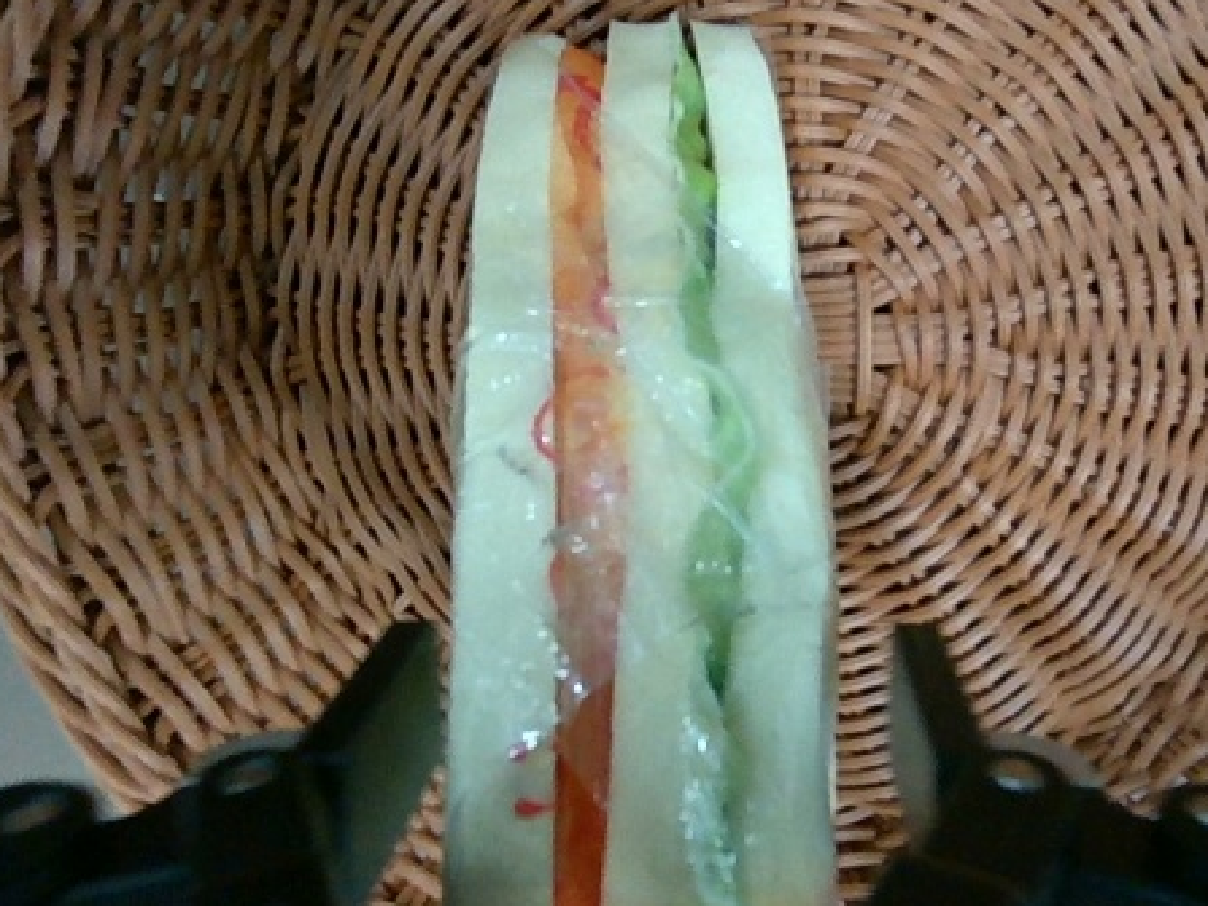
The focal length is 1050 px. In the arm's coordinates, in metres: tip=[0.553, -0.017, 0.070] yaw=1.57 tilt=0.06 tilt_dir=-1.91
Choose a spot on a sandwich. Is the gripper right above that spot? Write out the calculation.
Sandwich: pixel (645, 505)
Spot straight below the gripper: (671, 661)
Gap right in the picture ≈ 0.001 m
Gap up in the picture ≈ 0.034 m
Picture right, in the arm's axes = (cos(yaw), sin(yaw)) = (cos(1.57), sin(1.57)) = (0.001, 1.000)
Picture up, in the arm's axes = (-sin(yaw), cos(yaw)) = (-1.000, 0.001)
Move = gap right * picture right + gap up * picture up = 0.001 * (0.001, 1.000) + 0.034 * (-1.000, 0.001) = (-0.034, 0.001) m
Target = tip + move = (0.553, -0.017) + (-0.034, 0.001) = (0.519, -0.016) m
Distance to move = sqrt((-0.034)^2 + 0.001^2) = 0.034 m
Lined up (within 0.02 m)? 0.034 >= 0.02, so no
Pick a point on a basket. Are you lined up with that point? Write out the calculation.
Basket: pixel (1174, 289)
Spot straight below the gripper: (671, 661)
Gap right in the picture ≈ 0.094 m
Gap up in the picture ≈ 0.052 m
Picture right, in the arm's axes = (cos(yaw), sin(yaw)) = (cos(1.57), sin(1.57)) = (0.001, 1.000)
Picture up, in the arm's axes = (-sin(yaw), cos(yaw)) = (-1.000, 0.001)
Move = gap right * picture right + gap up * picture up = 0.094 * (0.001, 1.000) + 0.052 * (-1.000, 0.001) = (-0.052, 0.094) m
Target = tip + move = (0.553, -0.017) + (-0.052, 0.094) = (0.501, 0.077) m
Distance to move = sqrt((-0.052)^2 + 0.094^2) = 0.107 m
Lined up (within 0.02 m)? 0.107 >= 0.02, so no
